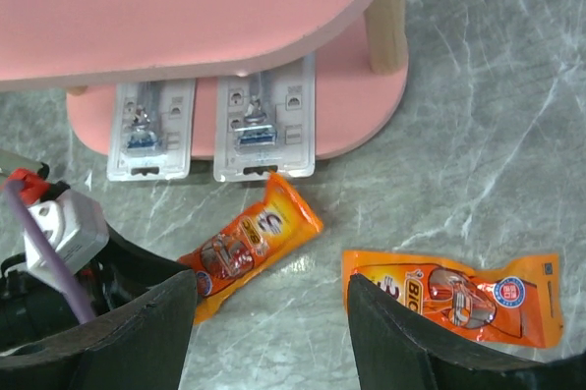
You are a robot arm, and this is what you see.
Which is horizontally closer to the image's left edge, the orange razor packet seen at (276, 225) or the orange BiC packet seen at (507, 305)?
the orange razor packet
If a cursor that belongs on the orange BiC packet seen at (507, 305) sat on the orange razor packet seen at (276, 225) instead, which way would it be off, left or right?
left
